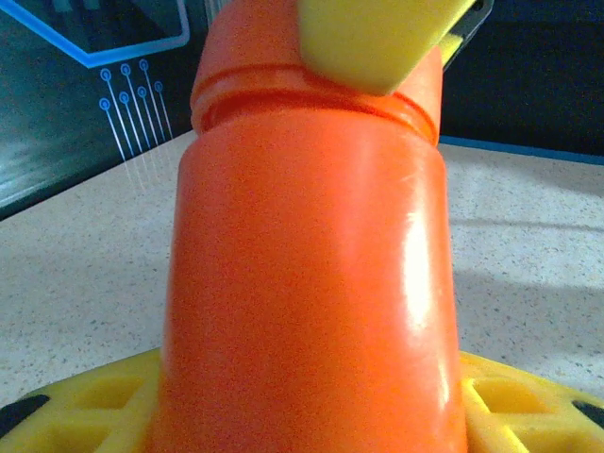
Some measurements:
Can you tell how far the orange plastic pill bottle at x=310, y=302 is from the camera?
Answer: 50 millimeters
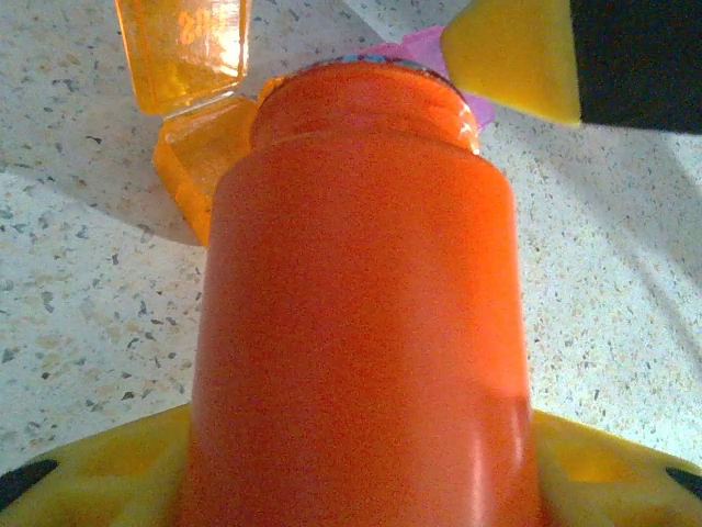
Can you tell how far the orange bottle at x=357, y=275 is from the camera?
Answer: 55 millimeters
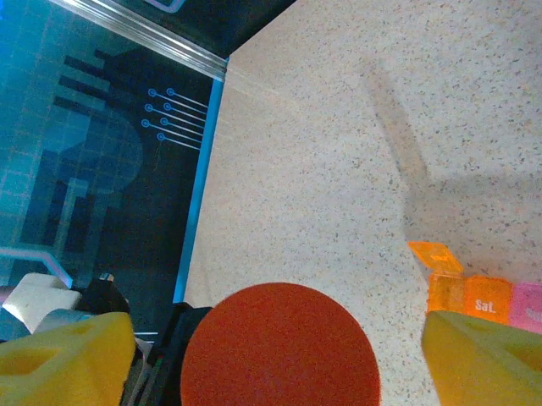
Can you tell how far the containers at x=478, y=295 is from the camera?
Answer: 229 millimeters
